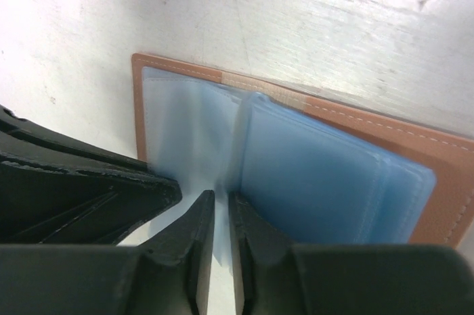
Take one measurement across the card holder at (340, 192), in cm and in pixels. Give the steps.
True size ≈ 13.9 cm
Edges: (144, 113), (416, 220)
Apparent size = √((416 − 144)² + (220 − 113)²) = 292 px
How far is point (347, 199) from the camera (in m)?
0.112
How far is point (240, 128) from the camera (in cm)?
13.2
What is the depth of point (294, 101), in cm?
11.6
